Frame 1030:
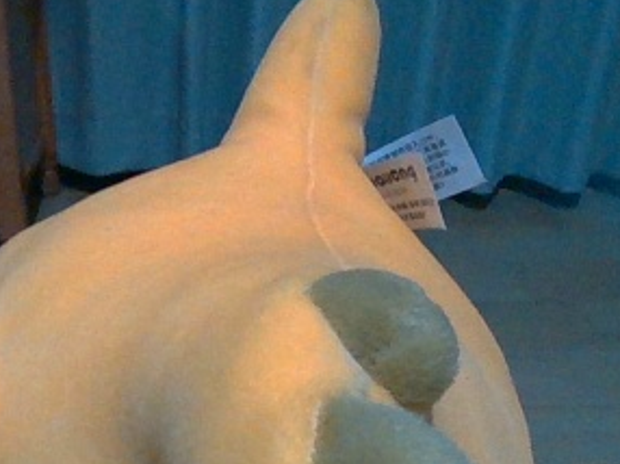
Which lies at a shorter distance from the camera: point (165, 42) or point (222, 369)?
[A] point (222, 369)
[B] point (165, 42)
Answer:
A
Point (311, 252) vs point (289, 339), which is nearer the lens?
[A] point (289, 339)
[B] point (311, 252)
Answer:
A
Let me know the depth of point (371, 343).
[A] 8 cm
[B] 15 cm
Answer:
A
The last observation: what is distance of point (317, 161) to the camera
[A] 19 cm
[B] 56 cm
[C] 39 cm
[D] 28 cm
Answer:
A
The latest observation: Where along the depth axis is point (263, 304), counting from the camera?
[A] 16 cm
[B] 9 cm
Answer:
B
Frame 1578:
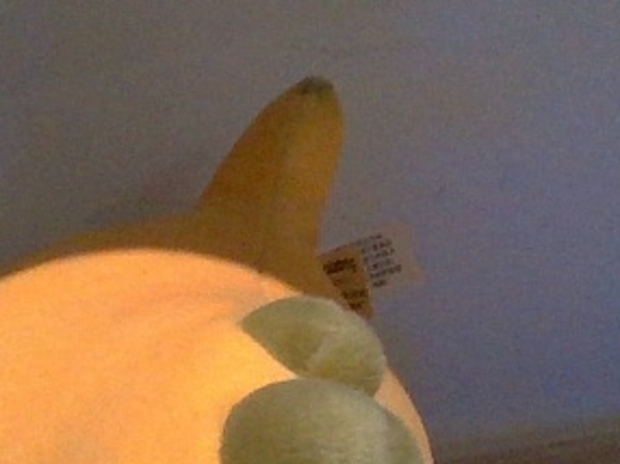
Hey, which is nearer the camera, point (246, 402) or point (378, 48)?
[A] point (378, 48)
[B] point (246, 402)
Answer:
B
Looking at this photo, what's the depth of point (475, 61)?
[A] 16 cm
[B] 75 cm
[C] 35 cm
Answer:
C
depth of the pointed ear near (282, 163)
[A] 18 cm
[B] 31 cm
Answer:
B
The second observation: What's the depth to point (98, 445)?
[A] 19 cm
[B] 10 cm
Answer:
B
